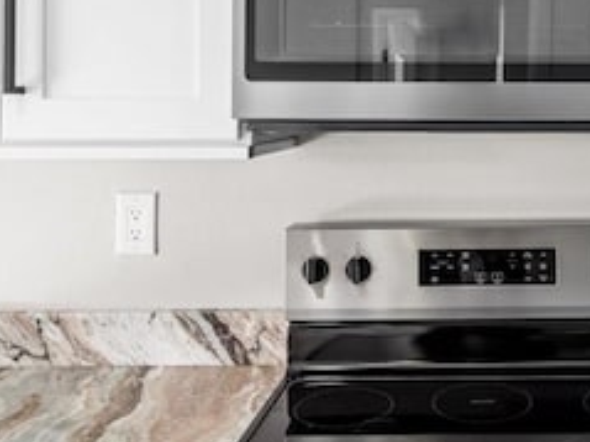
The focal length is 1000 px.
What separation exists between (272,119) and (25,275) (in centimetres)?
71

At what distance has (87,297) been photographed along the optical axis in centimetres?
198

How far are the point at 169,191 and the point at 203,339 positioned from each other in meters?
0.28

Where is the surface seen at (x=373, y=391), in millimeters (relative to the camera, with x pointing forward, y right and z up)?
(1742, 139, -293)

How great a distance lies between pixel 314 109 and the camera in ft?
4.89

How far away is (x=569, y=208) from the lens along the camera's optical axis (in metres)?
1.82

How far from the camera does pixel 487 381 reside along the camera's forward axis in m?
1.76

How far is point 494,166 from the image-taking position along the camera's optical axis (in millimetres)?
1833

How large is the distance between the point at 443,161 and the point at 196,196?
0.47 m

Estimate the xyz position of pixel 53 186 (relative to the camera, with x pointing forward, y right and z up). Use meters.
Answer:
(1.97, -0.44, 0.07)

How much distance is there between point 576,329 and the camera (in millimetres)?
1734

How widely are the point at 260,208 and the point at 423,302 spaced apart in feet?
1.20

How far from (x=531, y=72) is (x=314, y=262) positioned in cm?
57

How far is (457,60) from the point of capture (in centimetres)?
144

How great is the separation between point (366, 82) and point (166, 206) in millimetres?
610

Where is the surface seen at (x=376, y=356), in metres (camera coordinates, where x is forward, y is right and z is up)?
(1.80, 0.15, -0.24)

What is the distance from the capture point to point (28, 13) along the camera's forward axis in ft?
5.18

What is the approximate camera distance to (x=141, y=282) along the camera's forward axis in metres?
1.97
